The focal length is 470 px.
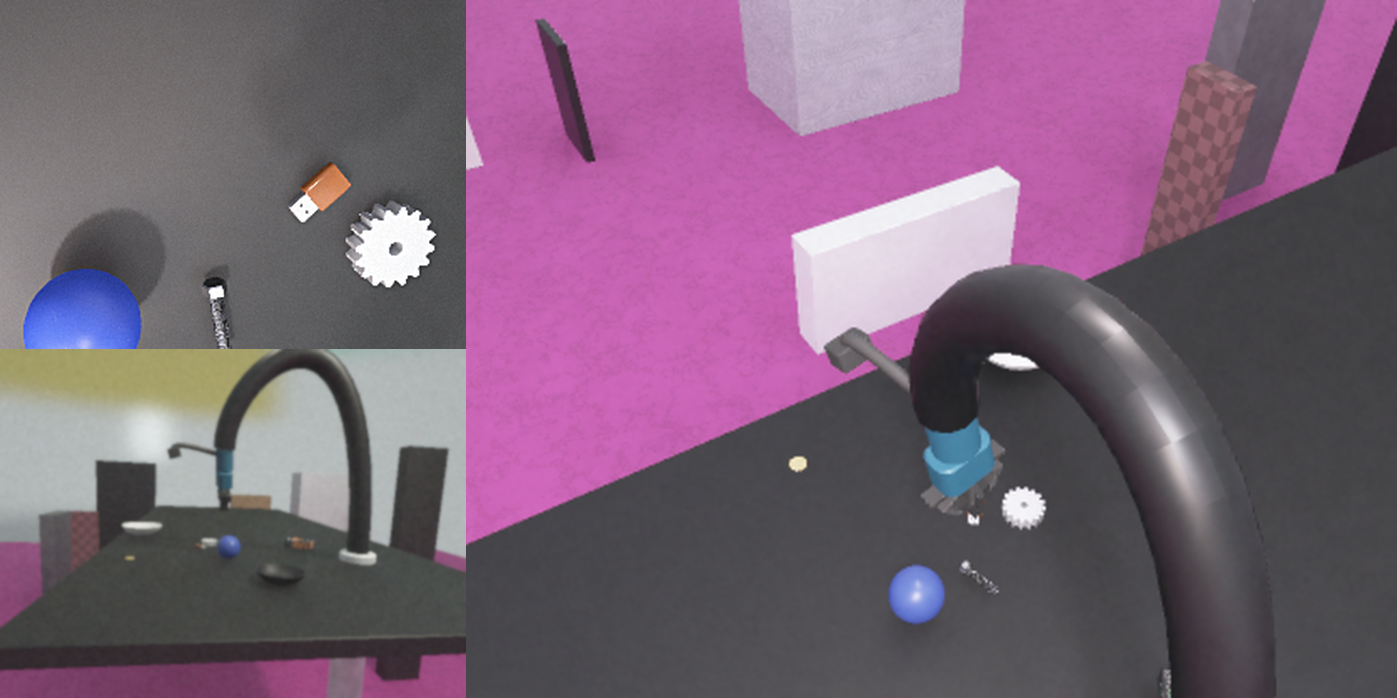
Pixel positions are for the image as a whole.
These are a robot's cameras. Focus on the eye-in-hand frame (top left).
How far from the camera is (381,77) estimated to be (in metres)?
0.26

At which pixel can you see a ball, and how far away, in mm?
(82,328), 201 mm

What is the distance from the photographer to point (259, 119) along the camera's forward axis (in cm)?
25.1

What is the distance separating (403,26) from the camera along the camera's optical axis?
25.6 centimetres

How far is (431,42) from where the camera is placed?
263 mm

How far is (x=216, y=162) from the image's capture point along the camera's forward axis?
0.25m

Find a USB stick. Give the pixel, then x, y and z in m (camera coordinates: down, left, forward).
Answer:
(319, 193), at (0.011, -0.047, 0.262)

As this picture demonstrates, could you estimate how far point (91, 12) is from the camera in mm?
218

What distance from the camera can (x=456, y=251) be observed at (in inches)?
11.93

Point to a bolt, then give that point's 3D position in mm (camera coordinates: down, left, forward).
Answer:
[217,311], at (78, 9, 264)

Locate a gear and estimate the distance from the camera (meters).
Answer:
(398, 252), 0.279 meters
